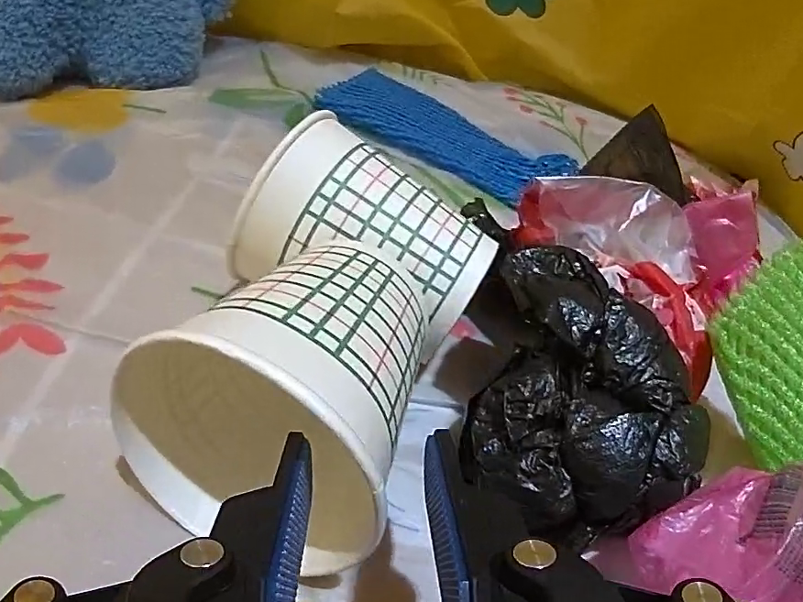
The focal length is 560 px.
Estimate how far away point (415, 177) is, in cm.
30.6
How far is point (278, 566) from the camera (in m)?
0.076
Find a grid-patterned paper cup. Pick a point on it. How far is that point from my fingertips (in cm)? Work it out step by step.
Where the fingertips would meet: pixel (367, 459), depth ≈ 13.1 cm
Grid-patterned paper cup: pixel (312, 347), depth ≈ 11.2 cm
Ahead = object depth - fingertip depth = 11.2 - 13.1 = -1.9 cm
Right of the fingertips ≈ -1.1 cm
Down from the fingertips ≈ -2.8 cm
Distance = √(ahead² + right² + down²) = √((-1.9)² + (-1.1)² + (-2.8)²) = 3.6 cm
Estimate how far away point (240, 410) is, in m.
0.111
